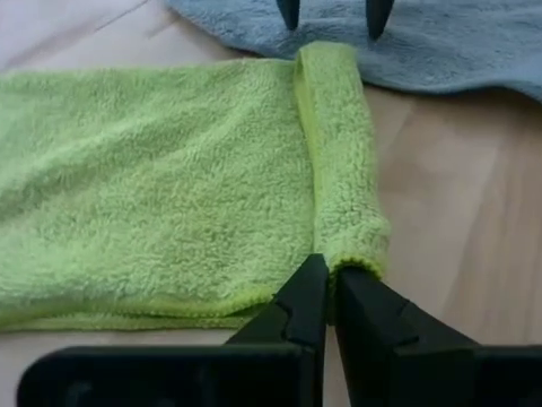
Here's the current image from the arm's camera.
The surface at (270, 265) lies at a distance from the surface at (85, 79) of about 15.6 centimeters.
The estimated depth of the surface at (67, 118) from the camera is 19.6 centimeters.
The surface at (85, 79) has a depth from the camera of 21.0 centimeters.
